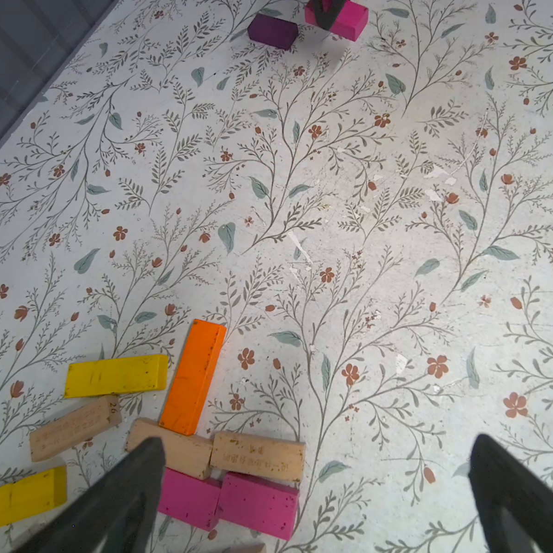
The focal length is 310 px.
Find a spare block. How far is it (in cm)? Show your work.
Position in the image: (191, 379)
Edge pixels: (176, 371), (210, 382)
Size in the image = sqrt((210 - 176)^2 + (382 - 371)^2) = 36 px
Real size: about 3.2 cm
Distance from the camera = focal length * real size / size in the image = 310 * 3.2 / 36 = 27.6 cm
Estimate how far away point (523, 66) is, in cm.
34.2
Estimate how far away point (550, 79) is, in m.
0.333
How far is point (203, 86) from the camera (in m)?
0.392
